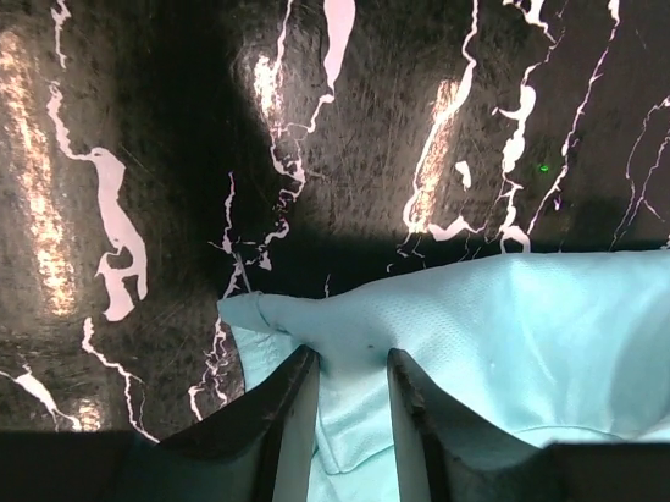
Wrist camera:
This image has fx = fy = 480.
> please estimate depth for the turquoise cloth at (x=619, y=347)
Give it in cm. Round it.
23cm
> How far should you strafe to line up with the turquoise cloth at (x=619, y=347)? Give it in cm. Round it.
right by 13cm
